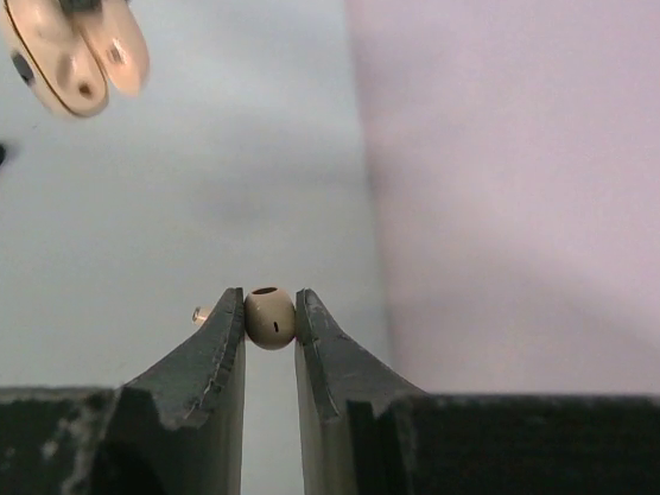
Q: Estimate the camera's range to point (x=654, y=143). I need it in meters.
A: 0.492
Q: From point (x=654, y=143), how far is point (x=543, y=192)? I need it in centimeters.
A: 10.3
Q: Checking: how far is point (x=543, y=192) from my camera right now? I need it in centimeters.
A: 55.3
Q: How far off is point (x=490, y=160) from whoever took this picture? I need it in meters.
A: 0.588
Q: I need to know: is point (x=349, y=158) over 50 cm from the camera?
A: yes
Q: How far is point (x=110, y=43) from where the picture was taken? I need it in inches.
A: 7.2
